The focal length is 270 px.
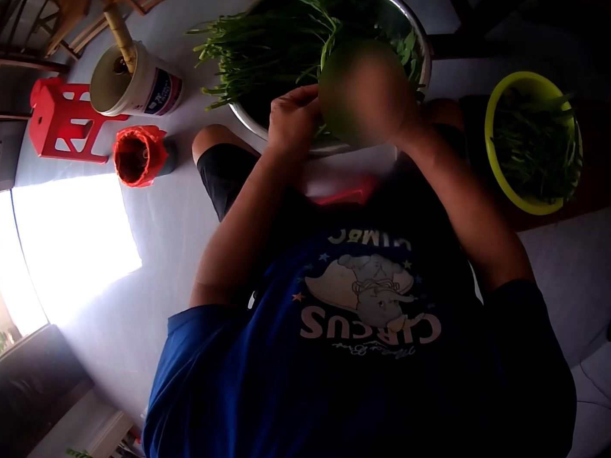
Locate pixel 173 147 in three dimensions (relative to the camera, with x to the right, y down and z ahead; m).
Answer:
(-0.602, -0.364, 1.059)

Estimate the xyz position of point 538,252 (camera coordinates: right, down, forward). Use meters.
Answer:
(1.135, 0.126, 0.923)

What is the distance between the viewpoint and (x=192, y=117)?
1.103 meters

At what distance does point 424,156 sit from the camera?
326 mm

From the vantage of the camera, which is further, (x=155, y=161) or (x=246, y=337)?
(x=155, y=161)

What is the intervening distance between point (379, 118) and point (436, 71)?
2.699 ft

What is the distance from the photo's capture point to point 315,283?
11.87 inches

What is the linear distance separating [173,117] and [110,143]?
1.786 feet

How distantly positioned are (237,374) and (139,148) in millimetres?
1094

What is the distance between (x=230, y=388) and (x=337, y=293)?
157 mm

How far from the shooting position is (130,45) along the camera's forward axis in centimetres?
61.7

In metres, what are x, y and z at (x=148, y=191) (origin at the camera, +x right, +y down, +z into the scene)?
(-0.816, -0.188, 1.199)

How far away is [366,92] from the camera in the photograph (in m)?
0.307

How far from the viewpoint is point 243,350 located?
0.218 metres

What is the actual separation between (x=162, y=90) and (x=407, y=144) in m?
1.015

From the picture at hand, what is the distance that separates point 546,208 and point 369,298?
19.70 inches

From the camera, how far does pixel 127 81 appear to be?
0.823 m

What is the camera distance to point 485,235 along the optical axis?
11.52 inches

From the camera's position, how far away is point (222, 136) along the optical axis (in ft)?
1.797
